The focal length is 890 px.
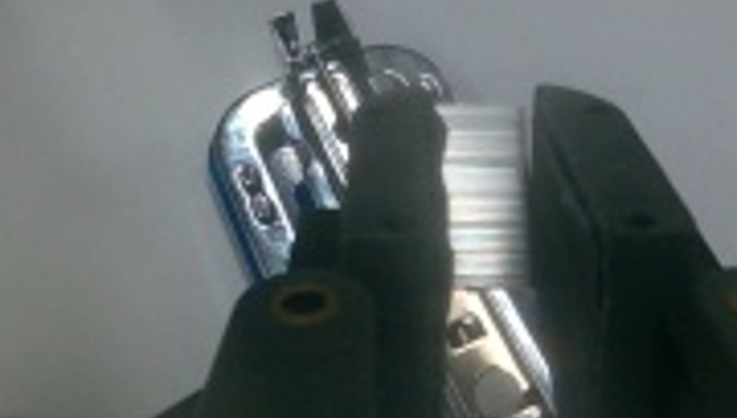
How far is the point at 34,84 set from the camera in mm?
222

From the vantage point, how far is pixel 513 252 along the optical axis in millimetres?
93

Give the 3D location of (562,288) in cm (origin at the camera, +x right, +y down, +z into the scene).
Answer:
(1.8, 0.7, 8.5)

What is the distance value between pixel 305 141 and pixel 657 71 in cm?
9.0

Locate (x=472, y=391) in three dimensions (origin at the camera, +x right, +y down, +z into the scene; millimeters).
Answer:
(17, 29, 148)

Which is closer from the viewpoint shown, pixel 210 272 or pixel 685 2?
pixel 210 272

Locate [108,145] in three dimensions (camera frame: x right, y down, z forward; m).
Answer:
(-0.061, -0.015, 0.212)

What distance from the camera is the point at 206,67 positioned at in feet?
0.728

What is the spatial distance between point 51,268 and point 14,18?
3.02 inches

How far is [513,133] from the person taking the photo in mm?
102

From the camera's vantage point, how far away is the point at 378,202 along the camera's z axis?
3.25 inches

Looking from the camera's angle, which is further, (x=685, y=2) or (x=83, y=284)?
(x=685, y=2)

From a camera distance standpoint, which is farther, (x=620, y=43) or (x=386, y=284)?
(x=620, y=43)

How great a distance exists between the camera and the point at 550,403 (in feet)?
0.483

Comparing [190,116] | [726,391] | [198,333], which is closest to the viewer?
[726,391]

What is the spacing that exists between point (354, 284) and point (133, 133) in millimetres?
154

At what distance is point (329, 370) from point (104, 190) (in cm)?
15.5

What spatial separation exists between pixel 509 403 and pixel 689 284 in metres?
0.078

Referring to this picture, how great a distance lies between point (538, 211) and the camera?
0.300ft

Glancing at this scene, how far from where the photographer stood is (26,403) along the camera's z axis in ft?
0.600

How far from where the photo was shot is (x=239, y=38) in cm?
22.6

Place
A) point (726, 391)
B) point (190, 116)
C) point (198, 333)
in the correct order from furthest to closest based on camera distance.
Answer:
point (190, 116) → point (198, 333) → point (726, 391)

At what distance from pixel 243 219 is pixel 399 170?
100mm
